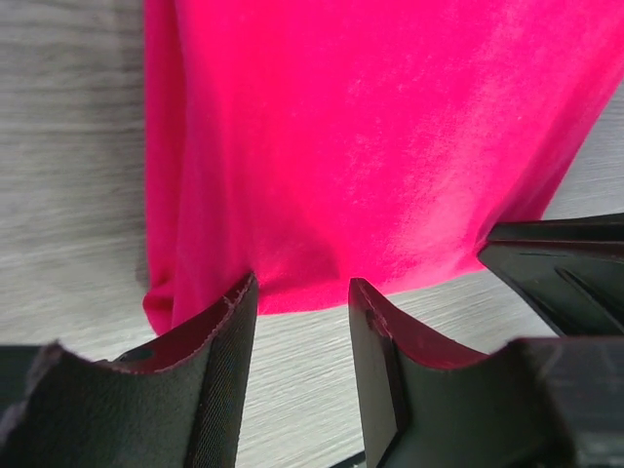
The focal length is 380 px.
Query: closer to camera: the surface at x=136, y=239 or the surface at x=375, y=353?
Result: Pretty sure it's the surface at x=375, y=353.
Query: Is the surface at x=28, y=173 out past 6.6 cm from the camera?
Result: Yes.
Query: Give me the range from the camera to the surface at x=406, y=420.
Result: Maybe 6.4 cm.
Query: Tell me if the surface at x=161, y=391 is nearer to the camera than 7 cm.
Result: Yes.
